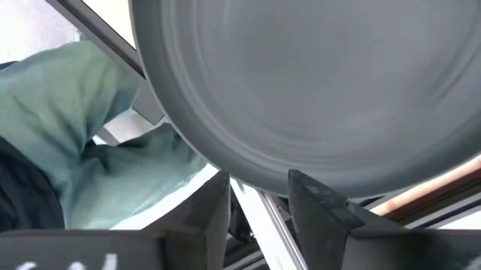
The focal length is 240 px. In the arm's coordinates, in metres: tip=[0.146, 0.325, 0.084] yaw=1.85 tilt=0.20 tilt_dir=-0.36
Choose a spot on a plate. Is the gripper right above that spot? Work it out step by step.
Plate: at (325, 87)
Where the gripper would land: (267, 97)
Gap right in the image ~ 0.044 m
Gap up in the image ~ 0.010 m
Image right, in the arm's axes = (cos(yaw), sin(yaw)) = (cos(1.85), sin(1.85)) = (-0.276, 0.961)
Image up, in the arm's axes = (-sin(yaw), cos(yaw)) = (-0.961, -0.276)
Move = gap right * image right + gap up * image up = 0.044 * (-0.276, 0.961) + 0.010 * (-0.961, -0.276) = (-0.022, 0.040) m
Target = tip + move = (0.146, 0.325) + (-0.022, 0.040) = (0.124, 0.365) m
Distance to move = sqrt((-0.022)**2 + 0.040**2) = 0.046 m
Lined up (within 0.02 m)? 0.046 >= 0.02, so no
